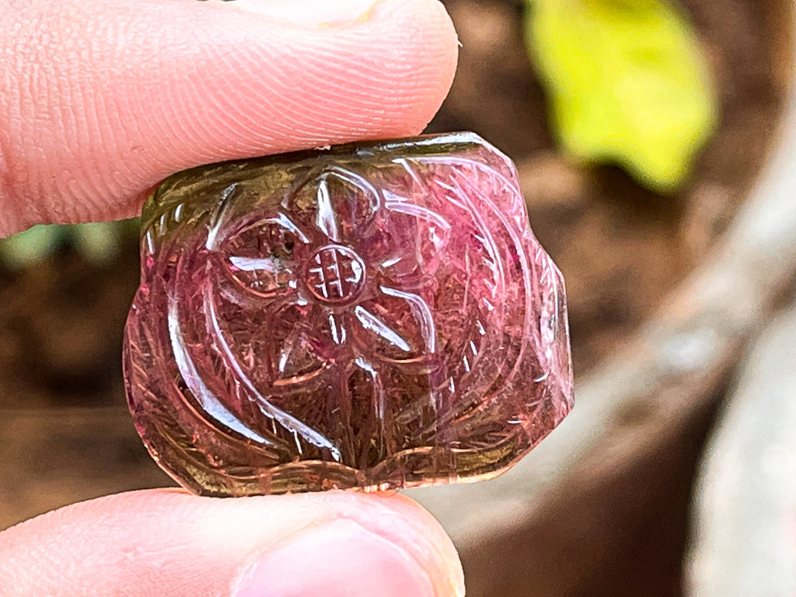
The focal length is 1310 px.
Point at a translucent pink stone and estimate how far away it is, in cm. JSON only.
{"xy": [347, 321], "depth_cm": 8.0}
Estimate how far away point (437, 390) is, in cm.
8.0
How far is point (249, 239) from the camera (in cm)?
8.0
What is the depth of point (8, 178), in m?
0.084
